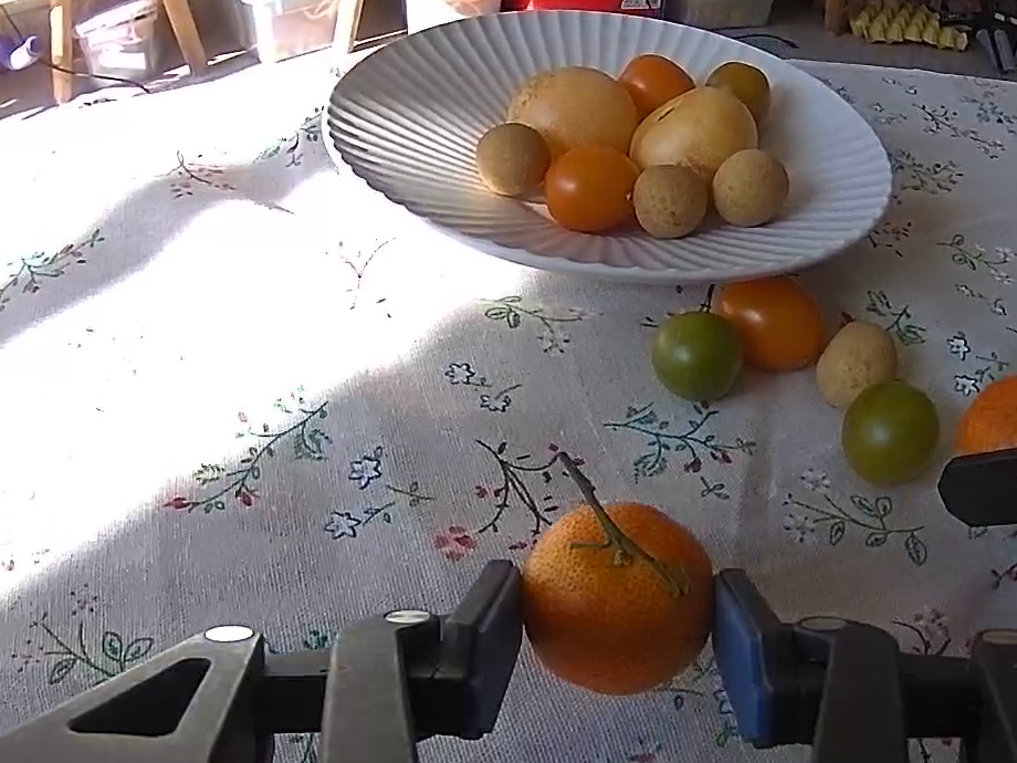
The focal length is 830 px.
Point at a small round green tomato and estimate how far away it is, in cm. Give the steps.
Position in the image: (889, 428)
Edges: (890, 382), (890, 484)
Size in the image = 484 - 382 = 102 px
Actual size ≈ 2.9 cm
Distance = focal length · actual size / size in the image = 830 · 2.9 / 102 = 23.6 cm
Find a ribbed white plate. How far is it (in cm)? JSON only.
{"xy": [409, 114], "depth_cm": 29.5}
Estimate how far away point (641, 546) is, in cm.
14.2
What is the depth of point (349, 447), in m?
0.210
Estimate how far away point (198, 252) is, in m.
0.252
